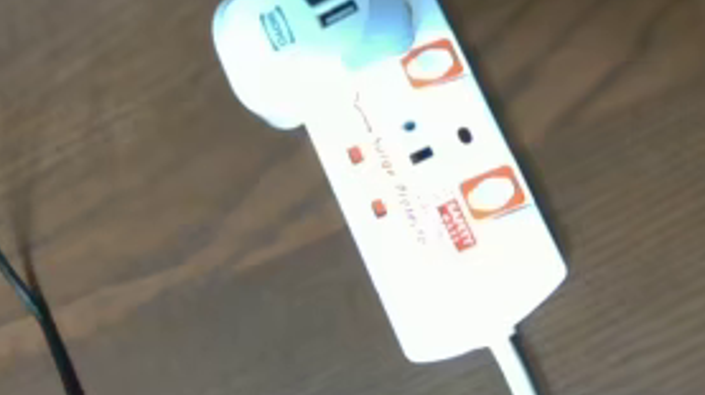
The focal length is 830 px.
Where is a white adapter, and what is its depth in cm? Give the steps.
Location: (347, 67)
Endpoints: (388, 309), (547, 228)
Size in the image = √((547 − 388)² + (309 − 228)²) = 178 px
Actual size ≈ 6.4 cm
Depth = focal length × actual size ÷ size in the image = 830 × 6.4 ÷ 178 = 29.8 cm
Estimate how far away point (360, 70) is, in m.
0.287
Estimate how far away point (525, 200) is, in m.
0.298
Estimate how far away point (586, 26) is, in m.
0.319
